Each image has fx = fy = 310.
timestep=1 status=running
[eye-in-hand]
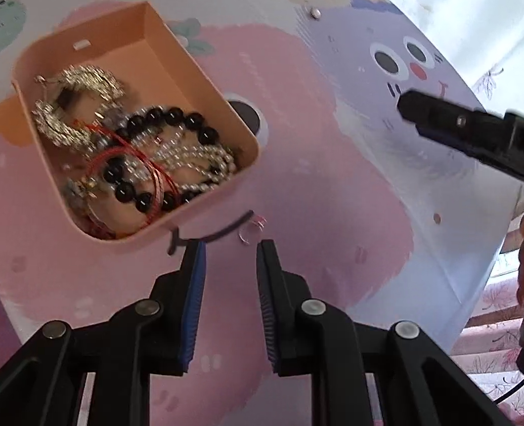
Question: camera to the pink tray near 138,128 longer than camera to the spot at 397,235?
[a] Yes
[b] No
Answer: [b] No

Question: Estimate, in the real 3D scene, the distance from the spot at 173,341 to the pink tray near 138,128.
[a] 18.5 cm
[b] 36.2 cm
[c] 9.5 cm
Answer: [a] 18.5 cm

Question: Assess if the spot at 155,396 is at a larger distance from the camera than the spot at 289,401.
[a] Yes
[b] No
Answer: [b] No

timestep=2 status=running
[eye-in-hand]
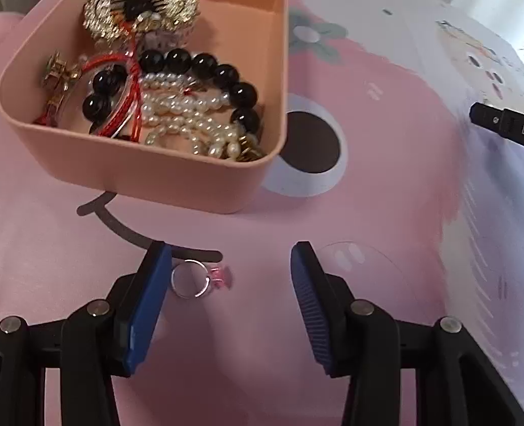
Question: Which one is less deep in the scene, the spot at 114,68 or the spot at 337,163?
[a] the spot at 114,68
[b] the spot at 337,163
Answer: [a] the spot at 114,68

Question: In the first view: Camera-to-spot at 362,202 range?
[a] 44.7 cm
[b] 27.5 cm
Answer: [b] 27.5 cm

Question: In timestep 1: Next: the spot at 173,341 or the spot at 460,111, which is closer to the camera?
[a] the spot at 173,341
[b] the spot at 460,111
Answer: [a] the spot at 173,341

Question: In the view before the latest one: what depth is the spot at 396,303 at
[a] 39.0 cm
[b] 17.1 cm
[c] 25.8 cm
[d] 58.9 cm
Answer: [c] 25.8 cm

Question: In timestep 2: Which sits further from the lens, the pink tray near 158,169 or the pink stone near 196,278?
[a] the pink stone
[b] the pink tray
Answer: [a] the pink stone

